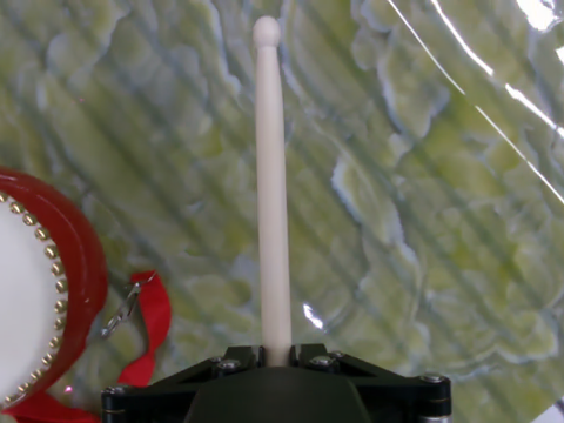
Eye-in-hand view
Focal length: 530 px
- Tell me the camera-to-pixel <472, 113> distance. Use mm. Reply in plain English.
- Looks like 470 mm.
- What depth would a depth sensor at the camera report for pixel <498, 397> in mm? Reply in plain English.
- It's about 488 mm away.
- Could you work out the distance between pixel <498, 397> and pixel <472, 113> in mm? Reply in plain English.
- Roughly 259 mm.
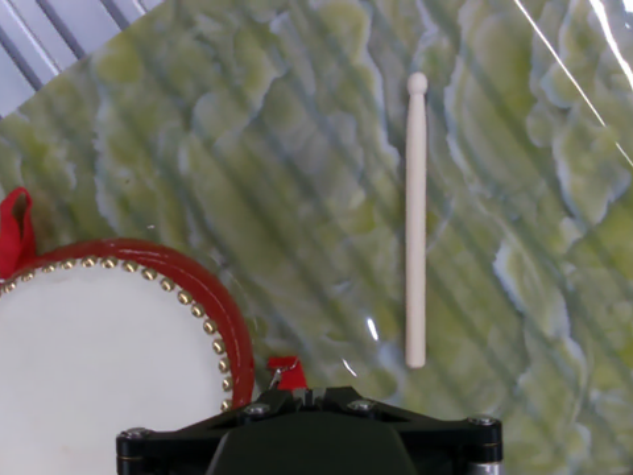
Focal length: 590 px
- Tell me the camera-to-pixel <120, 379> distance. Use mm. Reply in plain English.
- Looks like 354 mm.
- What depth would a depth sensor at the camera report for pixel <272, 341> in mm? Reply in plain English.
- It's about 471 mm away.
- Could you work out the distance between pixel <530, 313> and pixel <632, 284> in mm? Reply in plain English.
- Roughly 84 mm.
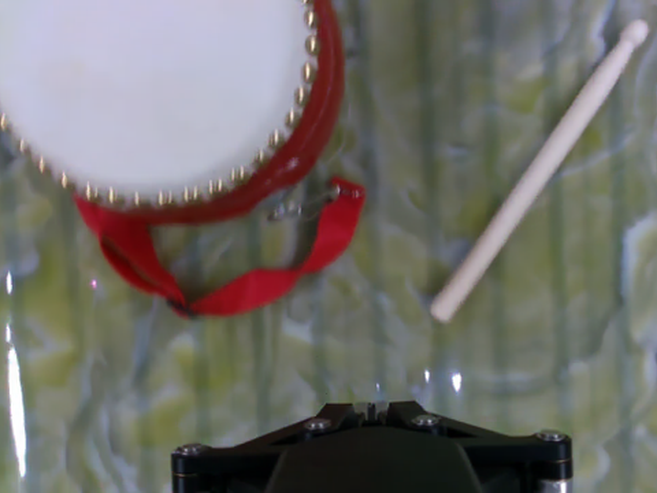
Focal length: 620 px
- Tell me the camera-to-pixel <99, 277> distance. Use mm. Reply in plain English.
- Looks like 427 mm.
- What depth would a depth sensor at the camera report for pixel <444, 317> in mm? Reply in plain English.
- It's about 400 mm away.
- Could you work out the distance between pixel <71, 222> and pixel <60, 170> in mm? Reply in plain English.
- Roughly 126 mm.
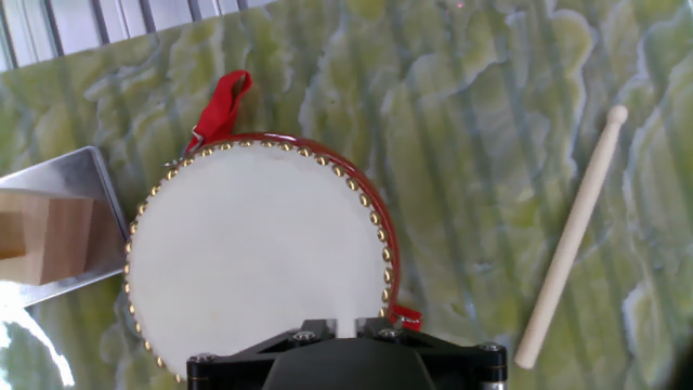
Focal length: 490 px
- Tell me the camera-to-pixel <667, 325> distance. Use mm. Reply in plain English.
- Looks like 410 mm.
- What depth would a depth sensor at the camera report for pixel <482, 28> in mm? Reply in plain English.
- It's about 409 mm away.
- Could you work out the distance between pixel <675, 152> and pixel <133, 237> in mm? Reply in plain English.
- Roughly 422 mm.
